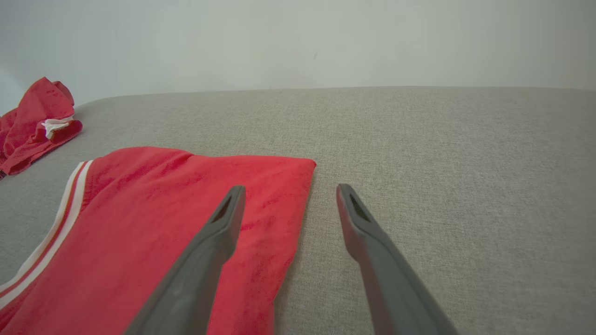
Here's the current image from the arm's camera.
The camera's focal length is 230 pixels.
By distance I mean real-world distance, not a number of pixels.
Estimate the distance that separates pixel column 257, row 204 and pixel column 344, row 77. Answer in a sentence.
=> The straight-line distance between pixel column 257, row 204 and pixel column 344, row 77 is 45.1 centimeters.
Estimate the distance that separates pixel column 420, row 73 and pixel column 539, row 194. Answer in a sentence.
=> The straight-line distance between pixel column 420, row 73 and pixel column 539, row 194 is 38.7 centimeters.
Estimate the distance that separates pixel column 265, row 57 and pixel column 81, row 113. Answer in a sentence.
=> The straight-line distance between pixel column 265, row 57 and pixel column 81, row 113 is 39.1 centimeters.
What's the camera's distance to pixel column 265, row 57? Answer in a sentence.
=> Pixel column 265, row 57 sits 52.0 centimeters from the camera.
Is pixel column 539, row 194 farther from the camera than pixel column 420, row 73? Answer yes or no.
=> No
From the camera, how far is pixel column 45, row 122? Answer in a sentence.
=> The distance between the lens and pixel column 45, row 122 is 31.1 centimeters.
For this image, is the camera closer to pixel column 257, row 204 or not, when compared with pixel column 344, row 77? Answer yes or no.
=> Yes
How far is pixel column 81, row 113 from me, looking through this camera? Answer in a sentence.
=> The image puts pixel column 81, row 113 at a depth of 42.7 centimeters.
